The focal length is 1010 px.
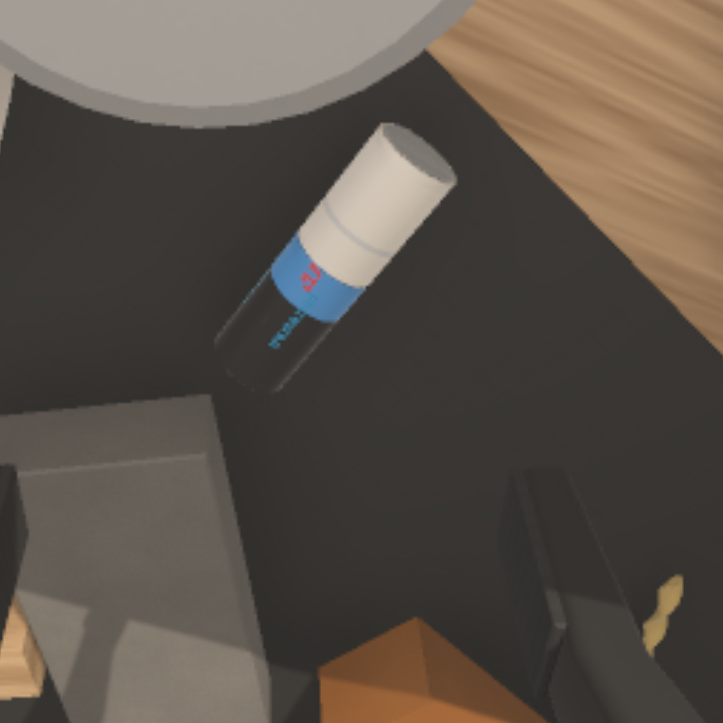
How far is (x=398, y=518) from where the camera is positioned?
0.310 metres

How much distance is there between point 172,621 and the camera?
0.293m

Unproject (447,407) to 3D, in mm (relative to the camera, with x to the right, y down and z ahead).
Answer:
(23, 13, 284)

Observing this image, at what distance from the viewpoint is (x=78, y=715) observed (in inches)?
12.54

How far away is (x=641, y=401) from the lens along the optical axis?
28.9 centimetres

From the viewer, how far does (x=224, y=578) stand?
283 millimetres

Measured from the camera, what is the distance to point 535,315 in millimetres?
267

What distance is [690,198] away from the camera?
0.825ft

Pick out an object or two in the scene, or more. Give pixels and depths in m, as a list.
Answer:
- battery [332, 258]: 0.227 m
- box [135, 572]: 0.279 m

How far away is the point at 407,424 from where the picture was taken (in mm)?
287

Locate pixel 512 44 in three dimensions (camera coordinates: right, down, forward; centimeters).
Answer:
(3.3, -6.9, 22.3)
